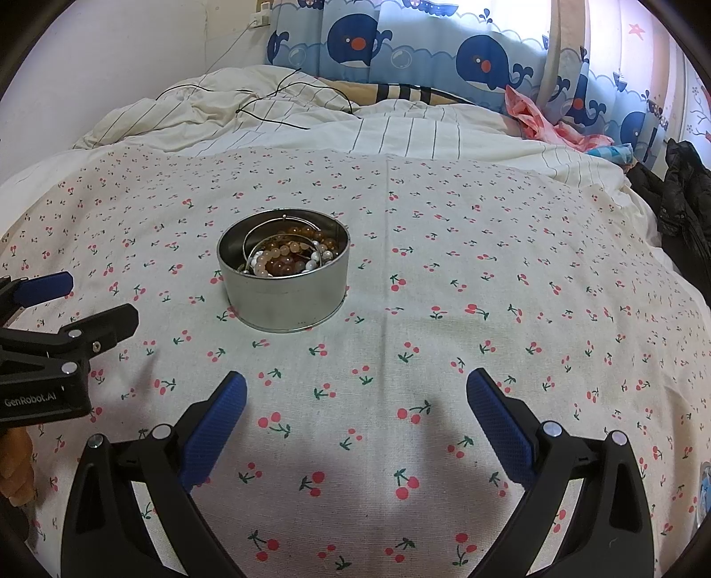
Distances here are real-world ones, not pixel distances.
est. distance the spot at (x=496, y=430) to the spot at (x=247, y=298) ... 6.2 inches.
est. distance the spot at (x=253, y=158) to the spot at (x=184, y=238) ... 10.1 inches.
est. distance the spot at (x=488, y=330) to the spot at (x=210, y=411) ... 6.9 inches.
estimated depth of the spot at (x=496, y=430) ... 3.0 inches.
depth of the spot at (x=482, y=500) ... 3.9 inches.
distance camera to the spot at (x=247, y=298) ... 6.7 inches.
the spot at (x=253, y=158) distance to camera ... 16.7 inches.
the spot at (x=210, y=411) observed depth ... 3.0 inches.
